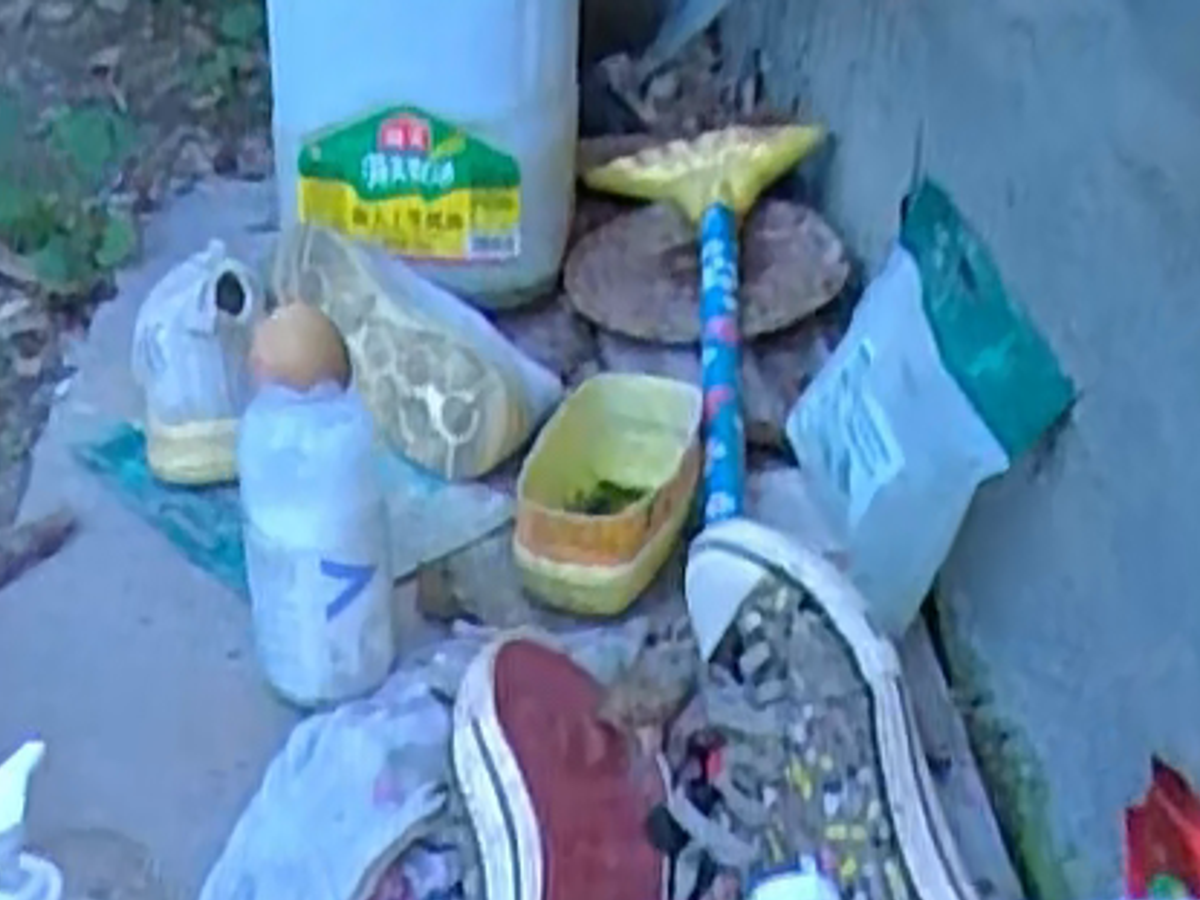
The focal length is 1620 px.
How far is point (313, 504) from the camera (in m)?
0.707
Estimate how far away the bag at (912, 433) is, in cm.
82.1
